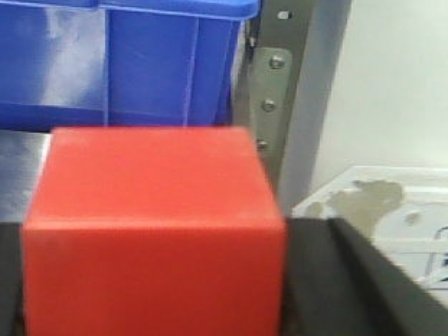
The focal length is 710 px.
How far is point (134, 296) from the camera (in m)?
0.09
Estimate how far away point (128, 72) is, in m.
0.53
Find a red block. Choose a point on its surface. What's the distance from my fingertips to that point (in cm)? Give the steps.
Where the fingertips would meet: pixel (148, 255), depth ≈ 12.0 cm
Red block: pixel (156, 242), depth ≈ 9.0 cm
Ahead = object depth - fingertip depth = 9.0 - 12.0 = -3.0 cm
Right of the fingertips ≈ 0.1 cm
Down from the fingertips ≈ -0.9 cm
Distance = √(ahead² + right² + down²) = √((-3.0)² + 0.1² + (-0.9)²) = 3.1 cm
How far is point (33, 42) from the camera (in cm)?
52.2
